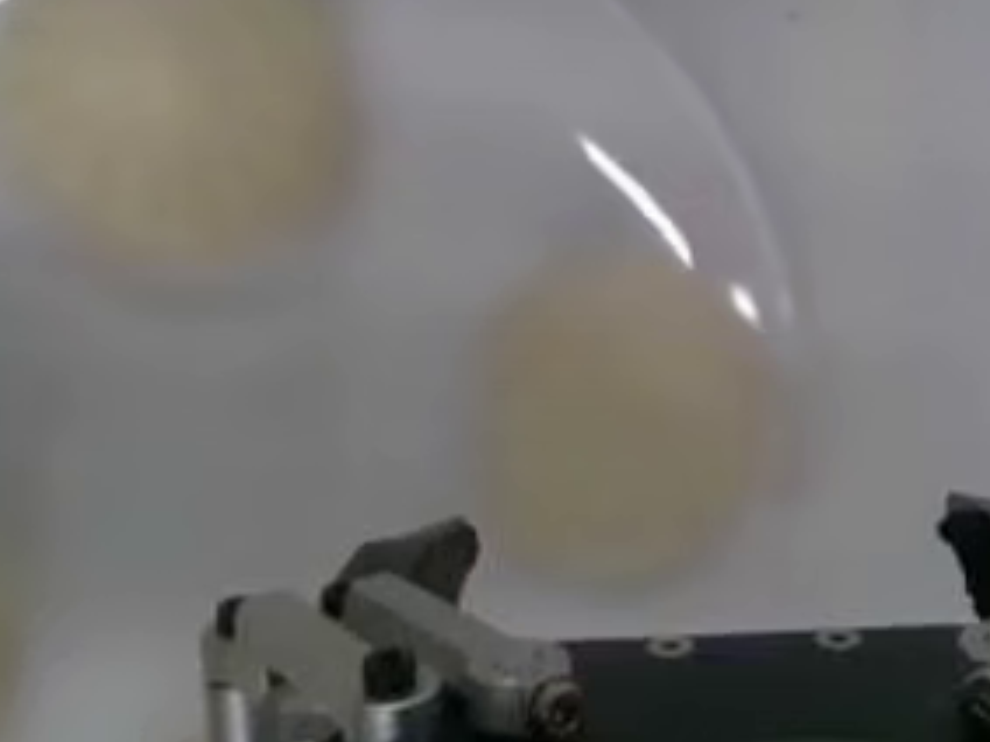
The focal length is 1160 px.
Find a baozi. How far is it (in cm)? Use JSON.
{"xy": [627, 414], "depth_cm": 33.7}
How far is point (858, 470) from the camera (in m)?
0.374
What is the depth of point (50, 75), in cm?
27.9
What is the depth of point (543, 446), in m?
0.324
